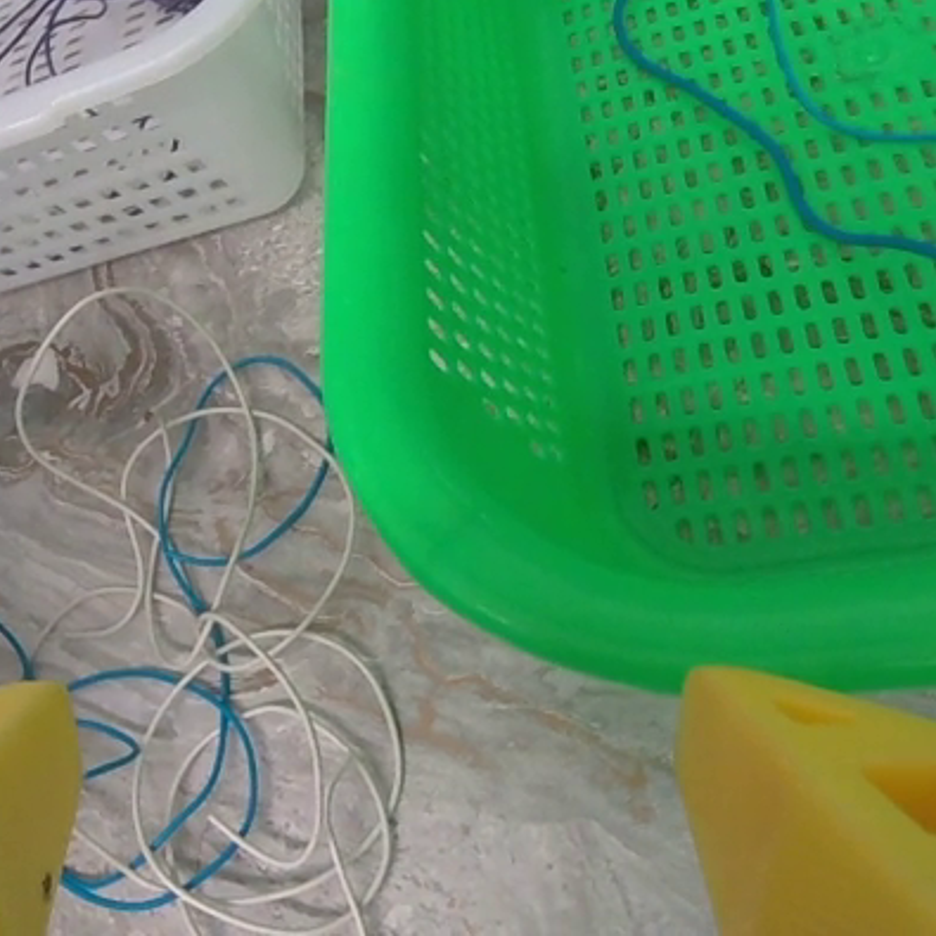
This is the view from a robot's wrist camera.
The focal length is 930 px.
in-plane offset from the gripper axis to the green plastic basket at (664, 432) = right: 7.6 centimetres / down: 4.4 centimetres
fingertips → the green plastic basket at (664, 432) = 16.3 centimetres
